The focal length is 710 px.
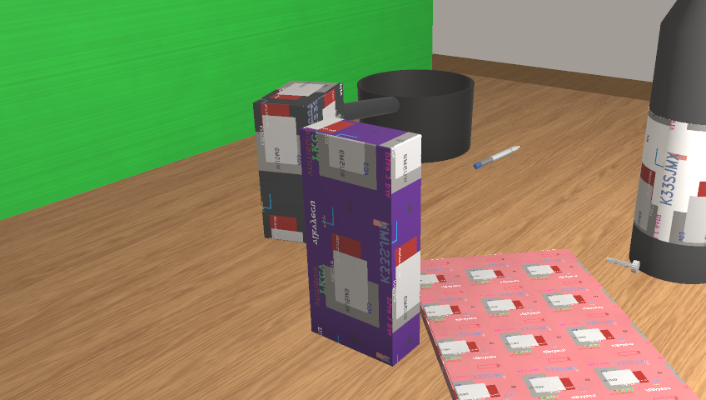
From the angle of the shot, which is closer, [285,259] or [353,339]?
[353,339]

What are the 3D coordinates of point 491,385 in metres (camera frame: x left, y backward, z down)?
(-0.102, -0.522, 0.136)

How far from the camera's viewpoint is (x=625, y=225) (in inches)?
31.10

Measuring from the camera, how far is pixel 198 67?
107.5 cm

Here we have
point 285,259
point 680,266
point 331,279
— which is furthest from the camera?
point 285,259

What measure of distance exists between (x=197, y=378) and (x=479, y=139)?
25.83 inches

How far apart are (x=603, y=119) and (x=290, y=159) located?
0.641 m

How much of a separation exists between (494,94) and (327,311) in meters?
0.840

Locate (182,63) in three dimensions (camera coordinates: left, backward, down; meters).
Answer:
(0.252, -1.052, -0.202)

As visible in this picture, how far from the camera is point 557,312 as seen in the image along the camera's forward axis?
611mm

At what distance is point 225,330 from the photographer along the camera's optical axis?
2.031 feet

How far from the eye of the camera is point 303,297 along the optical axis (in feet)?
2.189

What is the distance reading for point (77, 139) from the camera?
952mm

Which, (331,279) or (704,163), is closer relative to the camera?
(331,279)

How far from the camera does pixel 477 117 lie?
119.4cm

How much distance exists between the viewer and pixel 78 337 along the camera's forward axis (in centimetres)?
61.6

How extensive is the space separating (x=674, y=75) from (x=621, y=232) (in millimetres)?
215
